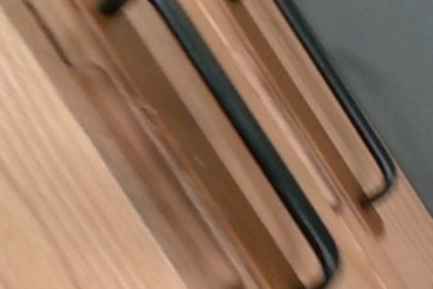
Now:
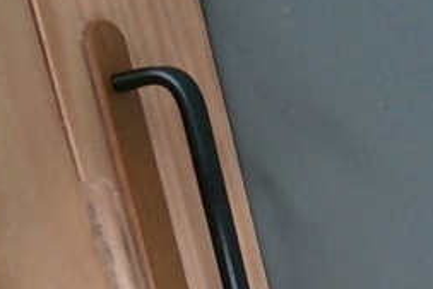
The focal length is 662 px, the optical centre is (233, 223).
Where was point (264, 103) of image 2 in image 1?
[329, 8]
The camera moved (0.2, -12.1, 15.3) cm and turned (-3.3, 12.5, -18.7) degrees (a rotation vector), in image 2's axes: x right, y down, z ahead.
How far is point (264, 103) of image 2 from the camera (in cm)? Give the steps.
In image 1: (329, 8)
Lens distortion: small
Without the rotation = (329, 8) rotated by (3.3, -12.5, 18.7) degrees = (257, -11)
Parallax in y = -11 - 103 = -114 px
Pixels from centre = -11 - 223 = -234 px
Depth = (focal length * move down - pixels from centre * move ahead) / parallax = (662 * (-12.1) - (-234) * 15.3) / (-114) = (-8010.2 - (-3580.2)) / (-114) = -4430 / (-114) = 38.9 cm
